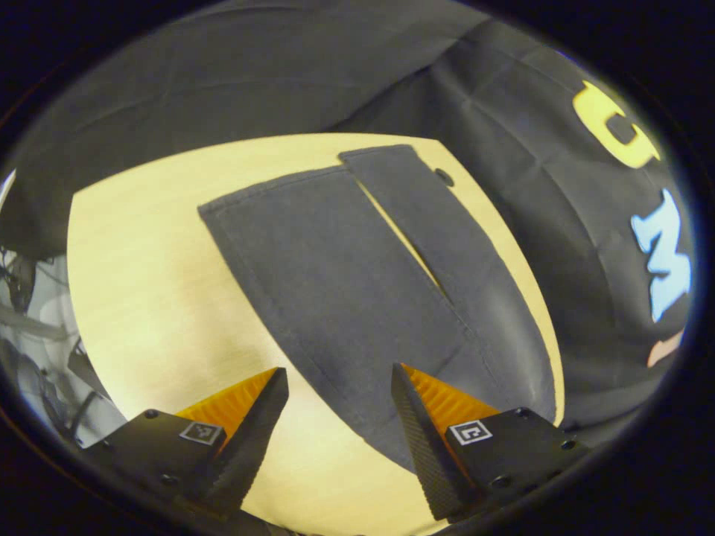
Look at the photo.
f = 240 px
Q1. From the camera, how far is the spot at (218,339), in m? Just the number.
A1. 0.18

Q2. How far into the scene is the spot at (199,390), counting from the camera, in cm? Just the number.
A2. 16

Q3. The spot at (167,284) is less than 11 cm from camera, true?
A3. nope

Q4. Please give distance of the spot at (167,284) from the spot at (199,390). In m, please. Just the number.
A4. 0.12

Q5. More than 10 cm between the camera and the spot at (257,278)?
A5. yep

